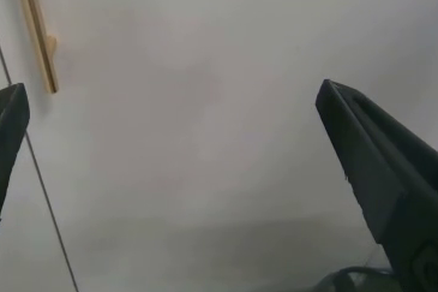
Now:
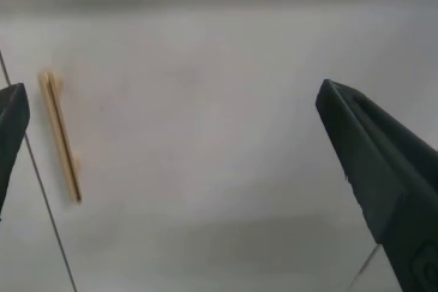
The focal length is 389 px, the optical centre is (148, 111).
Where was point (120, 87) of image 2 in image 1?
out of view
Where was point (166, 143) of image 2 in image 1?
out of view
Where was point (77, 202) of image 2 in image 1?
[45, 84]
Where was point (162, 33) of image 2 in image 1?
out of view
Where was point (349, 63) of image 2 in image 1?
out of view
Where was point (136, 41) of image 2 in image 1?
out of view
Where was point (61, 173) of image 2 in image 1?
[21, 34]
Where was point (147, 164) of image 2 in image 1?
[139, 18]
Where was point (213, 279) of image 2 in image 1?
[225, 225]
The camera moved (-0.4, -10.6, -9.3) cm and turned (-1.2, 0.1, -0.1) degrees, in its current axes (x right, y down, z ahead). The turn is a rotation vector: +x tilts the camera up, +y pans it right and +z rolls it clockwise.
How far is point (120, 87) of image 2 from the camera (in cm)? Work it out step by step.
Match in image 1: out of view, so can't triangulate
Depth ≈ 27.1 cm
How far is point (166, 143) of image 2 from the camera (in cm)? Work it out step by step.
Match in image 1: out of view, so can't triangulate
Depth ≈ 31.2 cm
